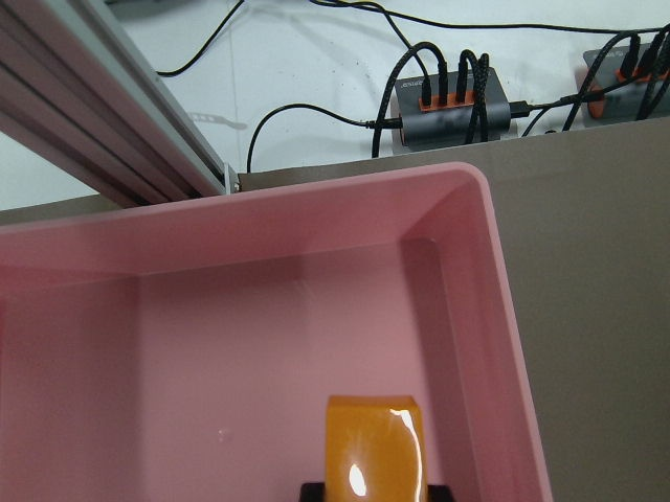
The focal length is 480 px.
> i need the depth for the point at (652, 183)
32.3 centimetres
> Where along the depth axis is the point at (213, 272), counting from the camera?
33.1 centimetres
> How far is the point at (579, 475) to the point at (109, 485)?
28.8 centimetres
